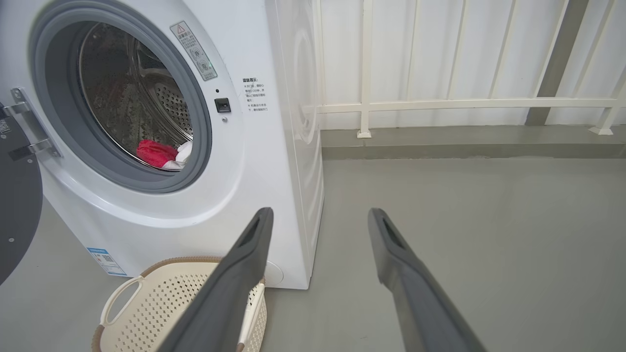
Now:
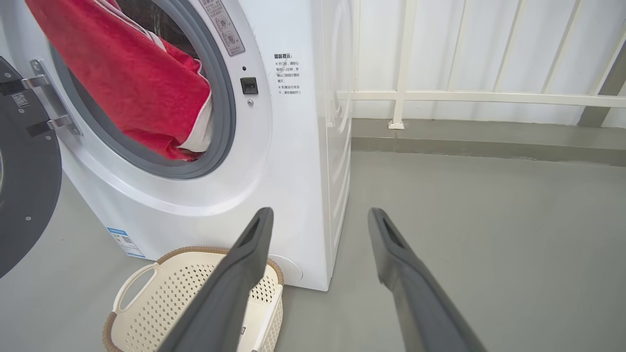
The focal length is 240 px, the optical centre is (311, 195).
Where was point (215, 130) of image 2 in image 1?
[193, 146]
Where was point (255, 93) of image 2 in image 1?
[228, 111]
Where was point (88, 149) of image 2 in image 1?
[68, 170]
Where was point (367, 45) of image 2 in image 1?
[331, 62]
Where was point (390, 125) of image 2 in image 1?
[358, 134]
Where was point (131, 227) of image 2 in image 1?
[112, 245]
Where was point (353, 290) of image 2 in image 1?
[332, 286]
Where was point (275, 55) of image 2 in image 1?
[243, 80]
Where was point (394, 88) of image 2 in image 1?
[359, 101]
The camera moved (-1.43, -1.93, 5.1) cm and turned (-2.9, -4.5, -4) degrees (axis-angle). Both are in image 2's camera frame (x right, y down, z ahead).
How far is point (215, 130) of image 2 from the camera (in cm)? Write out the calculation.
In image 1: (193, 146)
Lens distortion: small
Corrected for the turn = (193, 146) rotated by (2.9, 4.5, 4) degrees = (218, 128)
Parallax in x = 218 - 215 = 3 px, too small to triangulate
Estimated depth ≈ 39.2 cm
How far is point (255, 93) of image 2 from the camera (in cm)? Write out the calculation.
In image 1: (228, 111)
Lens distortion: small
Corrected for the turn = (228, 111) rotated by (2.9, 4.5, 4) degrees = (254, 94)
Parallax in x = 254 - 255 = -1 px, too small to triangulate
Estimated depth ≈ 34.1 cm
